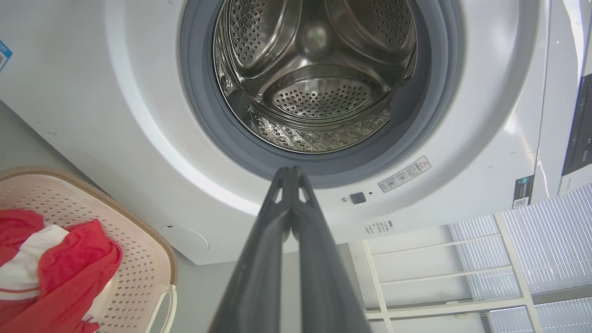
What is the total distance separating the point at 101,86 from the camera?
0.29 meters

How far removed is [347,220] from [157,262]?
0.35 metres

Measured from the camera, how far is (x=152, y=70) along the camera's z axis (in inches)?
11.59

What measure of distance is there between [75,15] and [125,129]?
0.497 feet

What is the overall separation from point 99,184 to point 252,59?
0.49m

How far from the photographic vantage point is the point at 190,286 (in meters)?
0.57

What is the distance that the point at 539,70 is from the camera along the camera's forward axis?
228mm

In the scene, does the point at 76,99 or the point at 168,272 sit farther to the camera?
the point at 168,272

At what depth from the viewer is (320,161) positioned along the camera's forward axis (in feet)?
1.32

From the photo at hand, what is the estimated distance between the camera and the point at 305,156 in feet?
1.37

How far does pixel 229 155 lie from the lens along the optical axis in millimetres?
364

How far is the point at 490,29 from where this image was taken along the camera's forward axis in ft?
0.74

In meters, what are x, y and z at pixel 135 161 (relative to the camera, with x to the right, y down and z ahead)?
(-0.268, 0.004, 0.370)

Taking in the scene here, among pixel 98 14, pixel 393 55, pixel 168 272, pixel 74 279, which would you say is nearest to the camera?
pixel 98 14

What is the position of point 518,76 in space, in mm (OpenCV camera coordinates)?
(242, -91, 235)

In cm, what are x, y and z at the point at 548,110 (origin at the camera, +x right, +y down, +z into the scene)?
(29.9, -5.7, 25.2)

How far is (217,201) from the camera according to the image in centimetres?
40.4

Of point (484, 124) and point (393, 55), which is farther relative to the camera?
point (393, 55)

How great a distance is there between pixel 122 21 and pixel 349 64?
536mm

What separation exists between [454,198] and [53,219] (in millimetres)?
635

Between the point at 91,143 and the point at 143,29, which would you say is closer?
the point at 143,29

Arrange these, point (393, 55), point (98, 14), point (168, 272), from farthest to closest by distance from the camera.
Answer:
point (393, 55) > point (168, 272) > point (98, 14)

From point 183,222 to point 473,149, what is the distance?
1.691ft
